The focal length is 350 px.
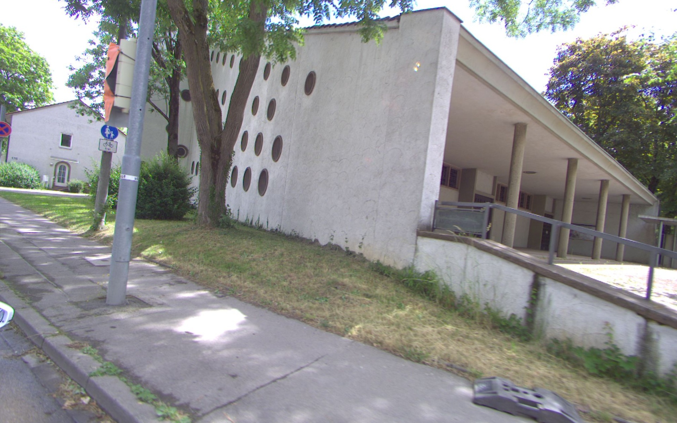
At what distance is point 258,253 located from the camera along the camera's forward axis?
691cm

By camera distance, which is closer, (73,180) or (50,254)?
(50,254)

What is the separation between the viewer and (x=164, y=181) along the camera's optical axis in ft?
38.9

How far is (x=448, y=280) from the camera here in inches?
203

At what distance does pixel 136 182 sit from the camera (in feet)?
13.8

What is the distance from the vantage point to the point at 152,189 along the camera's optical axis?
38.4 feet

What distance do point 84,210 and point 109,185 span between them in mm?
1475

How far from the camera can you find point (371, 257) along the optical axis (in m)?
7.01

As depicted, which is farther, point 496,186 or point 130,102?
point 496,186

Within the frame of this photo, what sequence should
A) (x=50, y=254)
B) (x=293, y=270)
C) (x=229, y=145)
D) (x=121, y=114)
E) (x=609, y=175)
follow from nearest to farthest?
1. (x=121, y=114)
2. (x=293, y=270)
3. (x=50, y=254)
4. (x=229, y=145)
5. (x=609, y=175)

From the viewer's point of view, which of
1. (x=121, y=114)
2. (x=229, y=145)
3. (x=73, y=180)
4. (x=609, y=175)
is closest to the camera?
(x=121, y=114)

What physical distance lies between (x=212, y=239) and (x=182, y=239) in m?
0.64

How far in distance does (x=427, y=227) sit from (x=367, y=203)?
172 centimetres

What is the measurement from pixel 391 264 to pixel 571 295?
289cm

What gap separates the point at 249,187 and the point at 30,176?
2880 cm

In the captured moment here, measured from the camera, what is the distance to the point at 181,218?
12329mm

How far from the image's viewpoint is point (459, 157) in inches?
582

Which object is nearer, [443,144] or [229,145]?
[443,144]

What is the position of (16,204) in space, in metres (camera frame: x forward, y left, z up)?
(15.82, 14.71, 0.69)

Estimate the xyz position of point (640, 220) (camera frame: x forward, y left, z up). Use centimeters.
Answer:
(2190, -1890, 4)

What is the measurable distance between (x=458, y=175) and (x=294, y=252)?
1273 centimetres

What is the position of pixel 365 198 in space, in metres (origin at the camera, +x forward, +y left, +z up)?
(7.37, -0.55, 0.46)

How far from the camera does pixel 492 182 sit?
18286 millimetres
